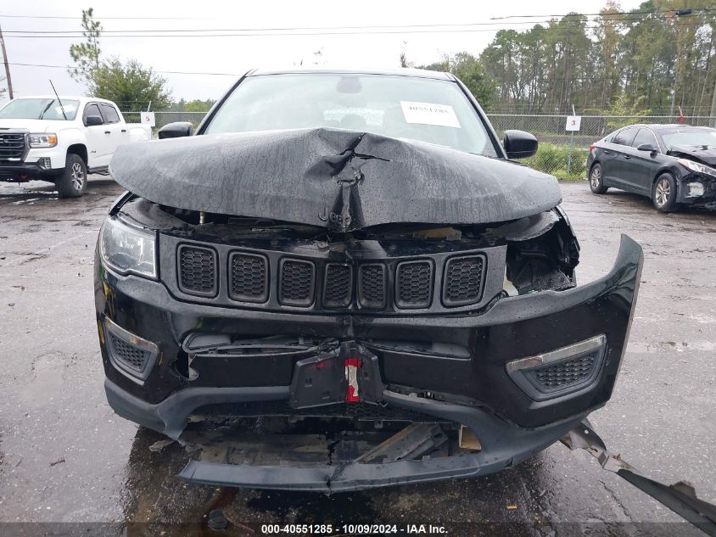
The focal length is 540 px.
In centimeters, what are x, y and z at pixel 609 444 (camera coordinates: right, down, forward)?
(124, 86, 264)

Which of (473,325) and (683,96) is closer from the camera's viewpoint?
(473,325)

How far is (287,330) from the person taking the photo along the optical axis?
174cm

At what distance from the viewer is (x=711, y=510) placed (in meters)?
1.81

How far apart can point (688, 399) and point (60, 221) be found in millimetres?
8205

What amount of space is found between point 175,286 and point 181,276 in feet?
0.13

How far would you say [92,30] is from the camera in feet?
123

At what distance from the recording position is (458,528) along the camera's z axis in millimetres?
2045

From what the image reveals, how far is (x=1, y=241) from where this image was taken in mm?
6785

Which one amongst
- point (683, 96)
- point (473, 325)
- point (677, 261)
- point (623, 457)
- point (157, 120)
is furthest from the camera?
point (683, 96)

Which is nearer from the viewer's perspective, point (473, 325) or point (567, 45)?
point (473, 325)

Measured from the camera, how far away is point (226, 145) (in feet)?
6.29

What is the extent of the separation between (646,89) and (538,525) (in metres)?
52.8

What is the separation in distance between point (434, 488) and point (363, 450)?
566 mm

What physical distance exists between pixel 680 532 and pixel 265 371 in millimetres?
1711

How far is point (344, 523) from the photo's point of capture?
204cm

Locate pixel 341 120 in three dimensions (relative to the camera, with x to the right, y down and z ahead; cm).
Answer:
(-9, -84, 302)

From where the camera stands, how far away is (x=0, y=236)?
23.2 feet

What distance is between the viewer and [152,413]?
6.11 feet

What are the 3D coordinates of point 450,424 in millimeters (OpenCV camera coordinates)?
(334, 562, 1931)

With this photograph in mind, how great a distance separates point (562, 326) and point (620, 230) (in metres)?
7.25

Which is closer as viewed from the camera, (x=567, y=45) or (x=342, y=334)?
(x=342, y=334)

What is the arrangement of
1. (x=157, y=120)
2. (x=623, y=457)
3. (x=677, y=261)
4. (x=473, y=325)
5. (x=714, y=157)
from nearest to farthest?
(x=473, y=325) → (x=623, y=457) → (x=677, y=261) → (x=714, y=157) → (x=157, y=120)
